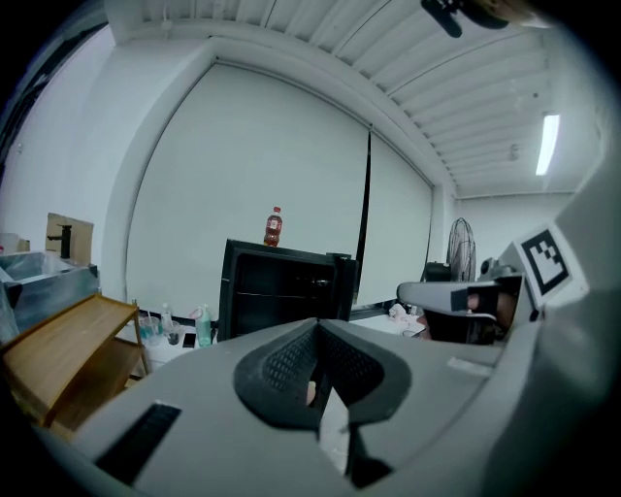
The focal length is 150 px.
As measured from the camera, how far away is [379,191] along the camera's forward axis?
1.417 meters

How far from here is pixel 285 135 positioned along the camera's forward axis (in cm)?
94.2

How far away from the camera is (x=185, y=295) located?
698mm

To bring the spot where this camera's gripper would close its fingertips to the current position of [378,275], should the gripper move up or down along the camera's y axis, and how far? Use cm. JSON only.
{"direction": "down", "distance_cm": 23.3}

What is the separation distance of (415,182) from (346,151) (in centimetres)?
141.6

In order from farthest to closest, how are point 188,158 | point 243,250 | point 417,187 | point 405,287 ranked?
point 417,187 > point 188,158 > point 243,250 > point 405,287

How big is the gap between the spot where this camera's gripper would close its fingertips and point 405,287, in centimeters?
9.9

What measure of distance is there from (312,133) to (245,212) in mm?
867

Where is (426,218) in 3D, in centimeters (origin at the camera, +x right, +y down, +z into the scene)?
(188.0, -47.9, 205.0)

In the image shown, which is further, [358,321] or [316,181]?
[358,321]

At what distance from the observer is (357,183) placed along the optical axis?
1275 mm

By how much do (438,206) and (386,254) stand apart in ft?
5.763

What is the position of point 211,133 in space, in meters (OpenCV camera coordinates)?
(-0.676, -0.762, 0.708)

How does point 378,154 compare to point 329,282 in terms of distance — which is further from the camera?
point 378,154

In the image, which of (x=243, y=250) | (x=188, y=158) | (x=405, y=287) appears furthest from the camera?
(x=188, y=158)

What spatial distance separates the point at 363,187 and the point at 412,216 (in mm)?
1033

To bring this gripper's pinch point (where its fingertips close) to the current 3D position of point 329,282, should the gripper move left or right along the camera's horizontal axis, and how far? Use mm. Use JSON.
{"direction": "right", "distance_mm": 51}

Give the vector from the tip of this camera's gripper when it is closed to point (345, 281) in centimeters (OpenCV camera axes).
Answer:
(10.1, 5.6, 35.8)

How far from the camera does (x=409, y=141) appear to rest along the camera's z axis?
1469mm

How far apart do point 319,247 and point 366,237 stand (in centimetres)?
49.9

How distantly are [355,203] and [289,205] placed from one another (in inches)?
24.51

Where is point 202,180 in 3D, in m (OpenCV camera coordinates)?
(-0.673, -0.414, 0.723)

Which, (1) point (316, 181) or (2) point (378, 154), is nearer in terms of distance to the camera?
(1) point (316, 181)

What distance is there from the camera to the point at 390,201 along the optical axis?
59.55 inches

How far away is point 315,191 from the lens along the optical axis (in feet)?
3.537

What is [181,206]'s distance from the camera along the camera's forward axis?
67.8cm

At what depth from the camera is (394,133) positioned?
1413 millimetres
